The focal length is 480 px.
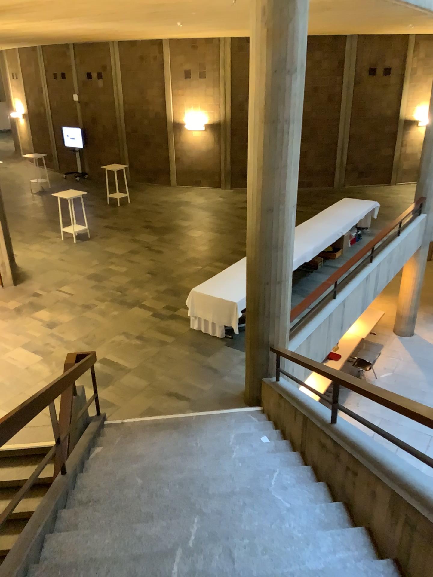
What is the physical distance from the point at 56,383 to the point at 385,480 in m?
2.19

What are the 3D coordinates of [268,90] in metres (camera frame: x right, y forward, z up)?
(0.50, 4.52, 1.80)

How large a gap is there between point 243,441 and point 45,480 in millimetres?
1870

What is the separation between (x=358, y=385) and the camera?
9.45 ft

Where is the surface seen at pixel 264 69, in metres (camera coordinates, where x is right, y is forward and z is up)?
(0.45, 4.48, 1.98)

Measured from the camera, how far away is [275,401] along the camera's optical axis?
4.84 metres

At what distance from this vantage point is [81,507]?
131 inches

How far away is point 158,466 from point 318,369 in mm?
1663

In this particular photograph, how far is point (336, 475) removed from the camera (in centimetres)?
330

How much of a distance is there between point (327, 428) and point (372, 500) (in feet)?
2.66

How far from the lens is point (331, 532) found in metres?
2.84

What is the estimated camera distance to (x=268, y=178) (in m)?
4.79

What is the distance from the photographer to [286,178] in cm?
475

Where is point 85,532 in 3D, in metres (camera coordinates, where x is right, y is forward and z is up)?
(-0.80, 2.96, -1.54)

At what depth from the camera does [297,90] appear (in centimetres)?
461

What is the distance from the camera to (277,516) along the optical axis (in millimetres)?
3092

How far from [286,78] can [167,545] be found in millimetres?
3951
